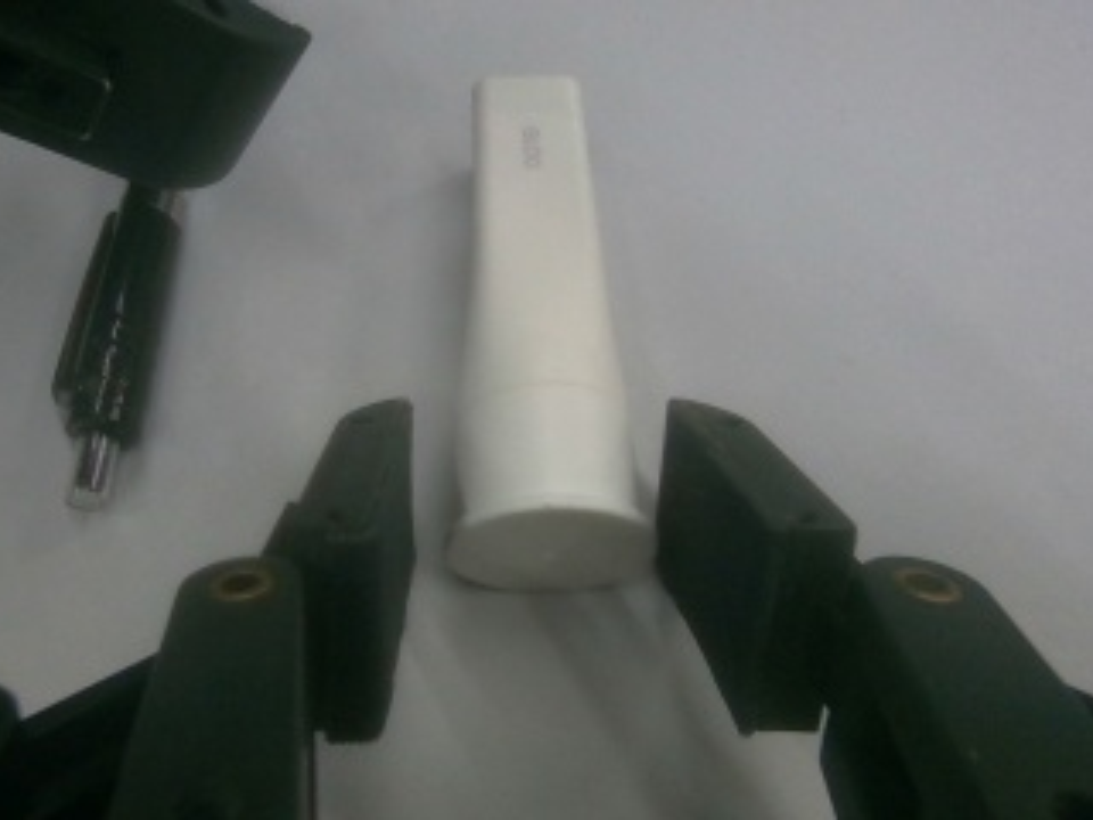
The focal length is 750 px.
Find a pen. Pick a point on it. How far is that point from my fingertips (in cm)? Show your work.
Where the fingertips would meet: pixel (529, 453), depth ~ 11.2 cm
Pen: pixel (111, 339), depth ~ 11.7 cm
Ahead = object depth - fingertip depth = 11.7 - 11.2 = 0.5 cm
Right of the fingertips ~ -6.6 cm
Down from the fingertips ~ -1.8 cm
Straight-line distance = sqrt(ahead**2 + right**2 + down**2) = sqrt(0.5**2 + (-6.6)**2 + (-1.8)**2) = 6.9 cm
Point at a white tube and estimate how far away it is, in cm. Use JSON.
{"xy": [555, 534], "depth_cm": 8.6}
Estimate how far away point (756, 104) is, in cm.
16.3
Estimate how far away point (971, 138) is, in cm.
15.7
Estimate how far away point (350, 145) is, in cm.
15.7
